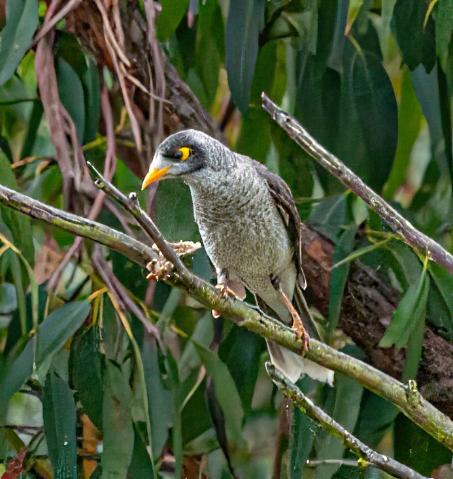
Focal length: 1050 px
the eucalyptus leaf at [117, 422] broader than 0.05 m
no
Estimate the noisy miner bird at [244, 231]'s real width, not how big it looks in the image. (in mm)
79 mm
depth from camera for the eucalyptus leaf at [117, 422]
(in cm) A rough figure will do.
87 cm
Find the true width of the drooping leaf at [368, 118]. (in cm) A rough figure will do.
5 cm
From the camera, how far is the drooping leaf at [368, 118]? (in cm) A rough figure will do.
91 cm
